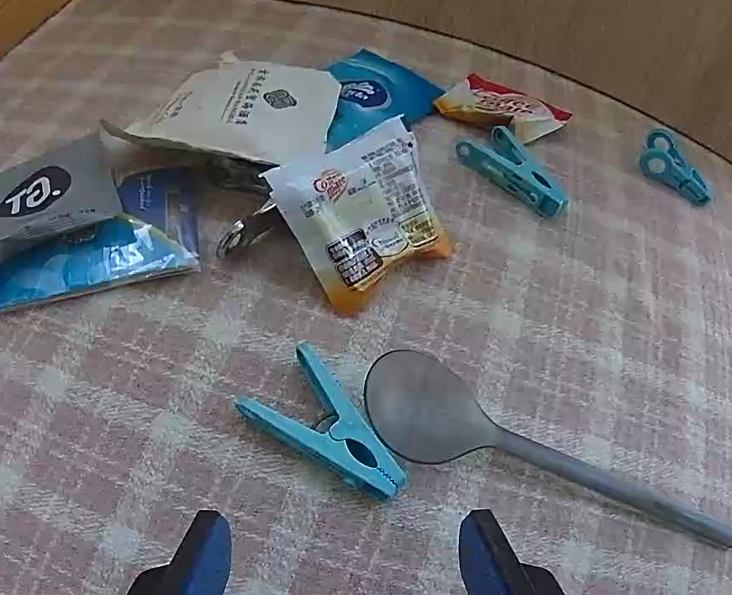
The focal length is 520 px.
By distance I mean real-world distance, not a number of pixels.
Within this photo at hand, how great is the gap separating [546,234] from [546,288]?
0.03 metres

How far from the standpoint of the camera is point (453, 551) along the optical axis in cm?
14.3

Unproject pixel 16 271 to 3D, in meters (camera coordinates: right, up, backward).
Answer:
(-0.135, 0.016, -0.169)

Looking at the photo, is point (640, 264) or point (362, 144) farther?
point (640, 264)

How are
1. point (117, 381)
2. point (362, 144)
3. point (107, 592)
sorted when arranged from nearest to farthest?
point (107, 592), point (117, 381), point (362, 144)

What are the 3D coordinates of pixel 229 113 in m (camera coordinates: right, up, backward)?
(-0.054, 0.076, -0.195)

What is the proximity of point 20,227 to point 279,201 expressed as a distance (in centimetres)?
10.1

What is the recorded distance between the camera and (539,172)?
0.729ft

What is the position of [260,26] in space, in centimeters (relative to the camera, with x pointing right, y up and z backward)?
(-6.3, 17.3, -29.0)

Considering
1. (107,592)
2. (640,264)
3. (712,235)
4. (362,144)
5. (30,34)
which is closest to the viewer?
(107,592)

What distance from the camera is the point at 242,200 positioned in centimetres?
20.5

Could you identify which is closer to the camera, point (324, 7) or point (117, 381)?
point (117, 381)

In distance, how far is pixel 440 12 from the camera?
0.971 ft

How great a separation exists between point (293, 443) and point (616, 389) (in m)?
0.12

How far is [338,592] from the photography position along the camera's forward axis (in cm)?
13.2

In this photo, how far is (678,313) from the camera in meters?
0.21

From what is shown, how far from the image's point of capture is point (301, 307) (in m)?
0.18

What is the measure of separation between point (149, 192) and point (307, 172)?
6.9cm

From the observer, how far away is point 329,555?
13.8cm

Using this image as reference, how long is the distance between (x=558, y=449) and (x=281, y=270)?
11.8 cm

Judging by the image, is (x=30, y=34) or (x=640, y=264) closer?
(x=640, y=264)

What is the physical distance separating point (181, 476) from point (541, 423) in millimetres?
122

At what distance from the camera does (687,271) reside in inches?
8.83
